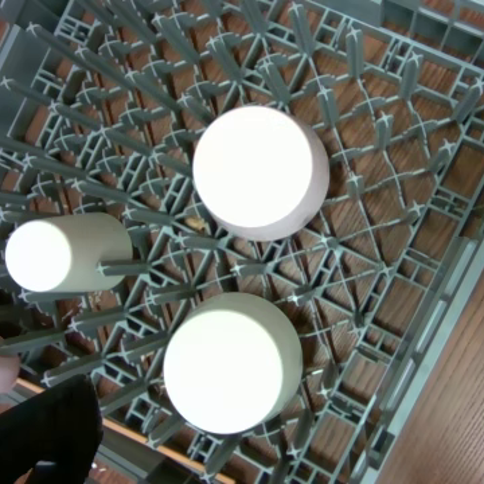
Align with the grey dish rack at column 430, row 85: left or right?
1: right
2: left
1
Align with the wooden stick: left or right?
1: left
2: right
1
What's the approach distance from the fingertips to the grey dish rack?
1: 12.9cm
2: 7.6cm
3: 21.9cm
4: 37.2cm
4
